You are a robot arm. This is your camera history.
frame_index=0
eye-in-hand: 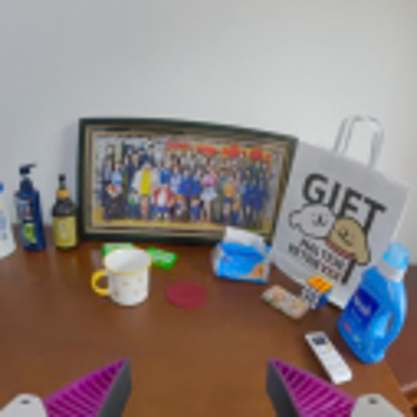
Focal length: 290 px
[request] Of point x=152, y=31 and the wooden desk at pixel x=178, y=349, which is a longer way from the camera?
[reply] point x=152, y=31
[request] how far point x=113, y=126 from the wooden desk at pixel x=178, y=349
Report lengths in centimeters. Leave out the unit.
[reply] 56.6
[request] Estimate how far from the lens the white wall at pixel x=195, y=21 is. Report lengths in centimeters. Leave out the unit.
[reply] 67.6
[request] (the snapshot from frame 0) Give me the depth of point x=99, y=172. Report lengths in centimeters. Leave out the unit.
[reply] 74.2
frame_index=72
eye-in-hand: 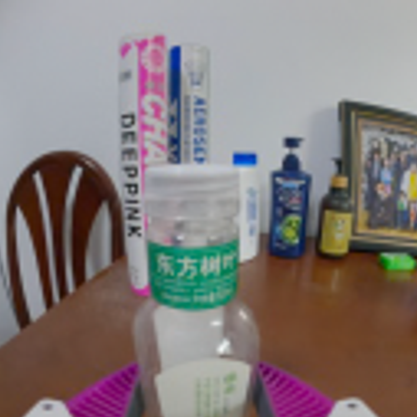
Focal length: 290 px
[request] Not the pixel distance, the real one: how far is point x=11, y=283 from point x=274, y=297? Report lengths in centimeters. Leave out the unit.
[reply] 71.6
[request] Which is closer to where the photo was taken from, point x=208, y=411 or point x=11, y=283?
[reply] point x=208, y=411
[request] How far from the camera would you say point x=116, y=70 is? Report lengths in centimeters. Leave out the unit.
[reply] 72.5
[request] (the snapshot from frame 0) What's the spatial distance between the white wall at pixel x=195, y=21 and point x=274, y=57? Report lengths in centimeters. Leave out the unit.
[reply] 24.6
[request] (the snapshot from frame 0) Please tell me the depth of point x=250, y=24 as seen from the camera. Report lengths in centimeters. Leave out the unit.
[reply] 69.6
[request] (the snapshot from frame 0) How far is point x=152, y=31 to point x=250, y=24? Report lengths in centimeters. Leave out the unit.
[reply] 27.5
